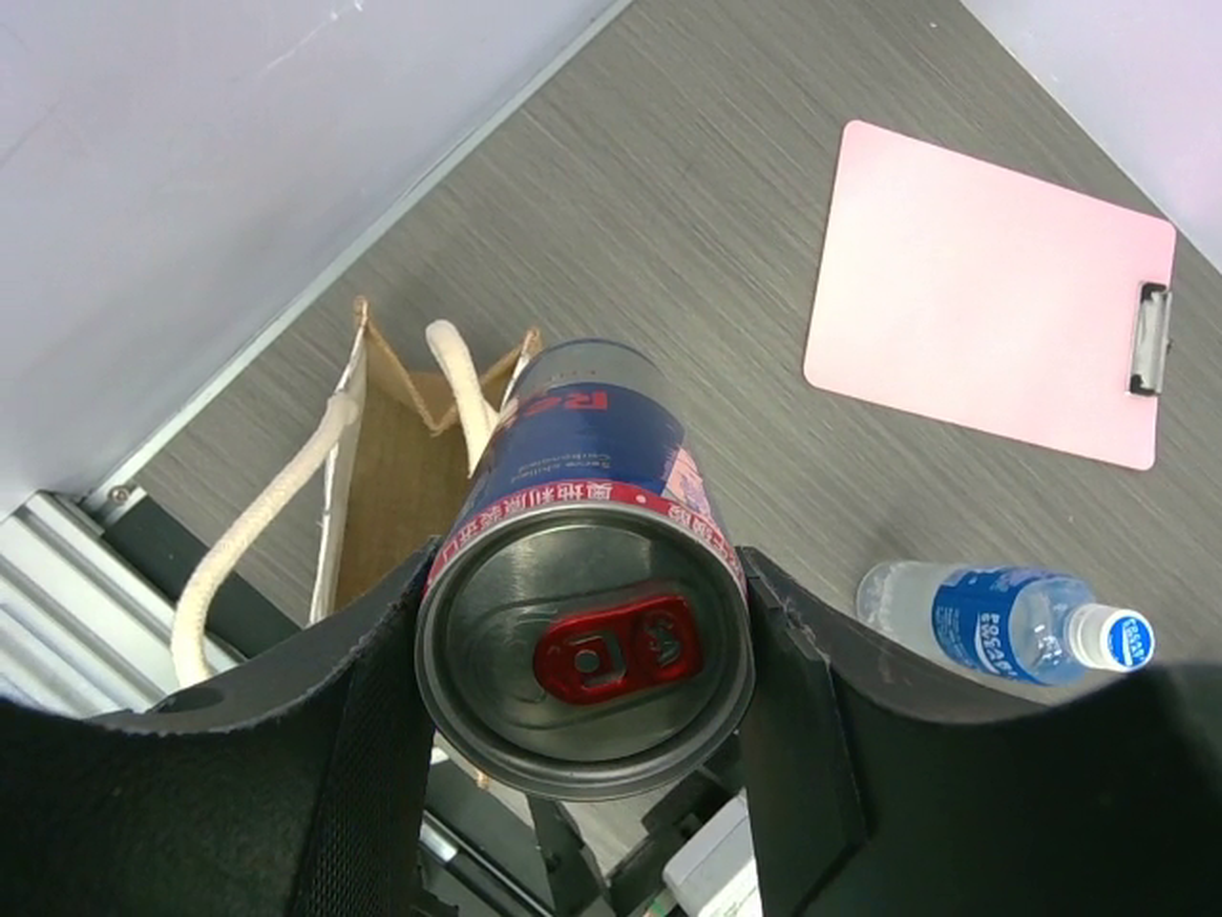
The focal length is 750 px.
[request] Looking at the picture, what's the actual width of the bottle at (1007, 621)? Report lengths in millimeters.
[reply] 60 millimeters or so.
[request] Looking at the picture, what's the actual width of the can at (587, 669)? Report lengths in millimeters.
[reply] 45 millimeters or so.
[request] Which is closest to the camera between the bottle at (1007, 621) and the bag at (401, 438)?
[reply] Looks like the bottle.
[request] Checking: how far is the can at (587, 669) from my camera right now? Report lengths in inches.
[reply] Estimated at 4.3 inches.
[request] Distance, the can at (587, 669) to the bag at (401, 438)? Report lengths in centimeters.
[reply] Roughly 41.0 centimeters in a straight line.
